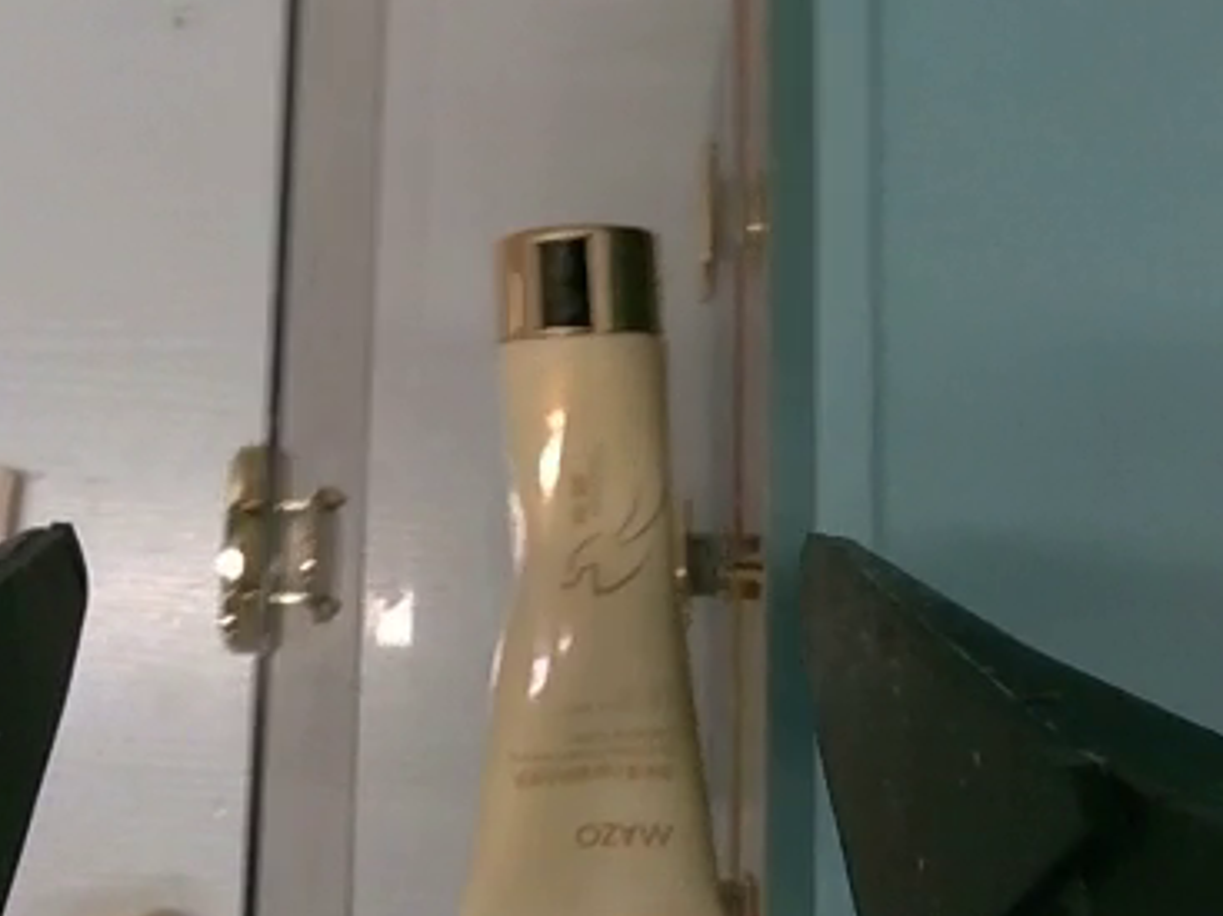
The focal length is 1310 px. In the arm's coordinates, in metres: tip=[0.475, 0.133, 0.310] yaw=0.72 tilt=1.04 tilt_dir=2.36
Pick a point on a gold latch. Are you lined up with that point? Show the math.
Gold latch: pixel (278, 537)
Going straight down, the gripper lands at: (520, 586)
Gap right in the picture ~ -0.043 m
Gap up in the picture ~ 0.009 m
Picture right, in the arm's axes = (cos(yaw), sin(yaw)) = (cos(0.72), sin(0.72)) = (0.752, 0.659)
Picture up, in the arm's axes = (-sin(yaw), cos(yaw)) = (-0.659, 0.752)
Move = gap right * picture right + gap up * picture up = -0.043 * (0.752, 0.659) + 0.009 * (-0.659, 0.752) = (-0.038, -0.022) m
New position = tip + move = (0.475, 0.133) + (-0.038, -0.022) = (0.437, 0.111) m
Distance to move = sqrt((-0.038)**2 + (-0.022)**2) = 0.044 m
Lined up (within 0.02 m)? 0.044 >= 0.02, so no
